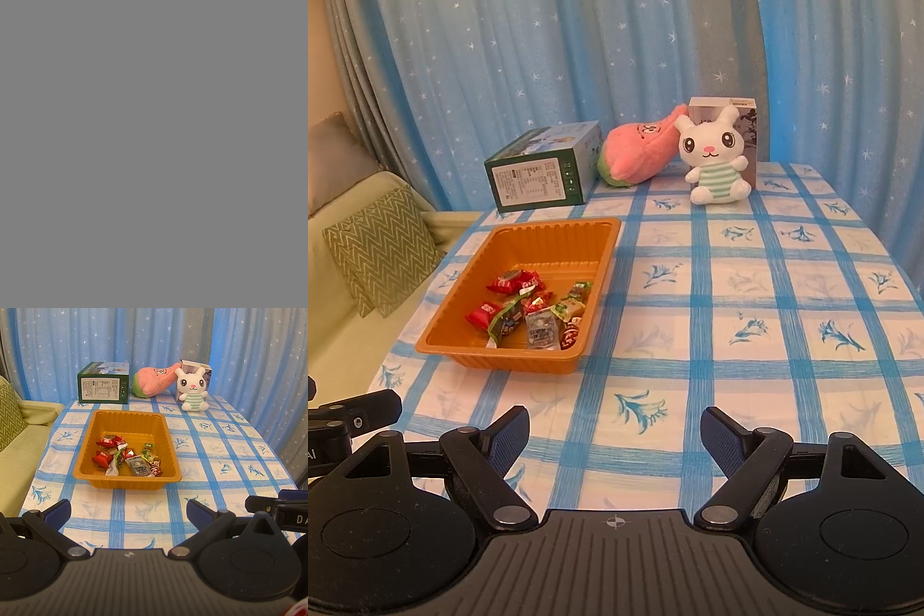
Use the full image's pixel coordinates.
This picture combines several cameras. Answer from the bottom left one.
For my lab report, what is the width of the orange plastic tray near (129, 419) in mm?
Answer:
The orange plastic tray near (129, 419): about 216 mm.
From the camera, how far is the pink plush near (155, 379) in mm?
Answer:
Roughly 694 mm.
